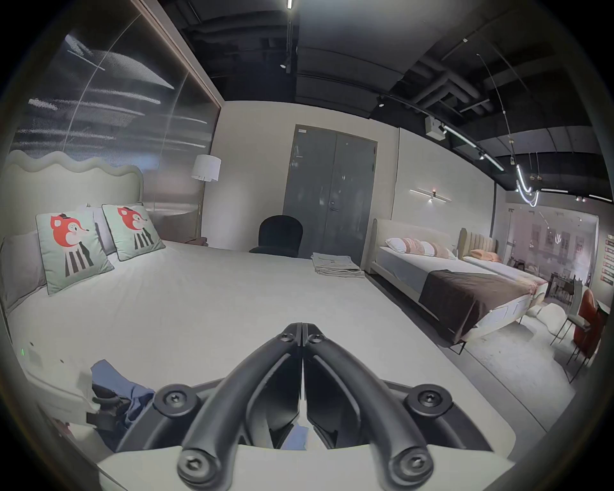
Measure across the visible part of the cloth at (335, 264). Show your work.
Real size ≈ 29.5 cm
Edge pixels: (313, 263), (359, 267)
Size in the image = √((359 − 313)² + (267 − 263)²) = 46 px
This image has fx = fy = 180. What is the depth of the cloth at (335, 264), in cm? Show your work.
Depth = focal length × real size ÷ size in the image = 180 × 29.5 ÷ 46 = 115.4 cm
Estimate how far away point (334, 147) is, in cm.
267.5
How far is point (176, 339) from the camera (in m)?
0.348
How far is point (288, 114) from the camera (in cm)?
248.2
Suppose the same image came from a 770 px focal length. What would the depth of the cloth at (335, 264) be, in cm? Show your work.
Depth = focal length × real size ÷ size in the image = 770 × 29.5 ÷ 46 = 493.8 cm
